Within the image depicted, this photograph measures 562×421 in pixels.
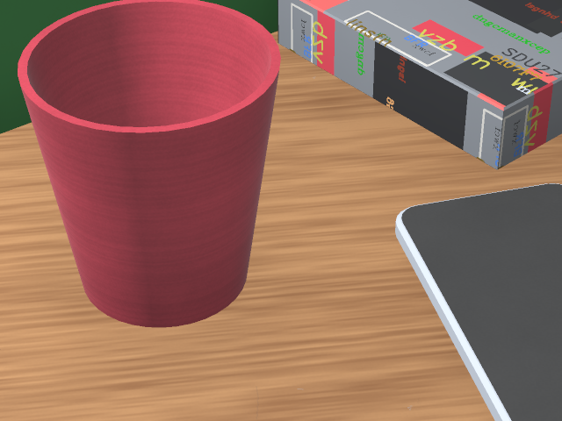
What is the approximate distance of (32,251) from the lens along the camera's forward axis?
20.27 inches

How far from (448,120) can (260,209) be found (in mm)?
87

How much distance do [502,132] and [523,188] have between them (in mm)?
26

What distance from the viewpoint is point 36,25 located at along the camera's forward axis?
561 mm

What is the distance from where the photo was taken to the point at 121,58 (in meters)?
0.490

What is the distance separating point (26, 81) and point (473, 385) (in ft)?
0.565

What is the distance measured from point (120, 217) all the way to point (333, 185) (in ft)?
0.406

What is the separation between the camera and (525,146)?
55.8 centimetres

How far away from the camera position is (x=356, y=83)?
0.599 meters

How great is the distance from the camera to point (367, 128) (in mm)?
578

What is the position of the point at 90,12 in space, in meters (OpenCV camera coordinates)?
(-0.064, -0.067, 0.477)

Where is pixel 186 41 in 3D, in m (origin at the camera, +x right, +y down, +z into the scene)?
(-0.033, -0.058, 0.488)

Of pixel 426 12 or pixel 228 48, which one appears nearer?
pixel 228 48

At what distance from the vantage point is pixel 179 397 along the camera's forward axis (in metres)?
0.454

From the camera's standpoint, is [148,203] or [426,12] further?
[426,12]

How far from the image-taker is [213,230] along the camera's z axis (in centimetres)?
45.6

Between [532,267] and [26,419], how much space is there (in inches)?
7.08

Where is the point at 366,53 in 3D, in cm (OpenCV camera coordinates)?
(3.5, -6.5, 58.6)

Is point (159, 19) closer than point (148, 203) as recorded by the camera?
No

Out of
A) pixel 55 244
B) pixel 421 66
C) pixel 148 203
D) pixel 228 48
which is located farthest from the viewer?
pixel 421 66

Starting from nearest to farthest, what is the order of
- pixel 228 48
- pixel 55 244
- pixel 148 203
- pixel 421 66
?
pixel 148 203 → pixel 228 48 → pixel 55 244 → pixel 421 66

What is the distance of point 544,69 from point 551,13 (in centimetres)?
4.6

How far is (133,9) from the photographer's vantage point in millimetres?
483
